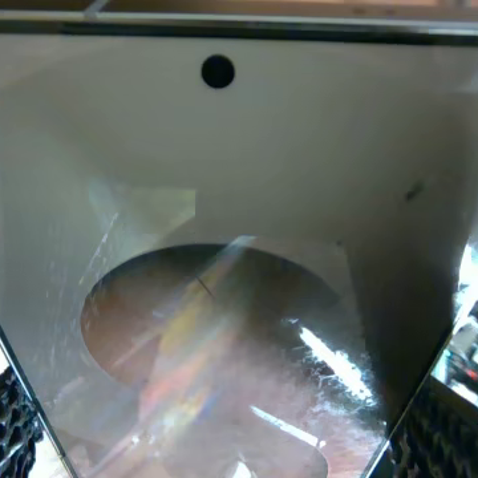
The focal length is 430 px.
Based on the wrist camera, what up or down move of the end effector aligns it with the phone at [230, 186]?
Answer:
0.052 m up.
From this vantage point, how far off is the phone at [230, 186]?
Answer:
0.060 m.
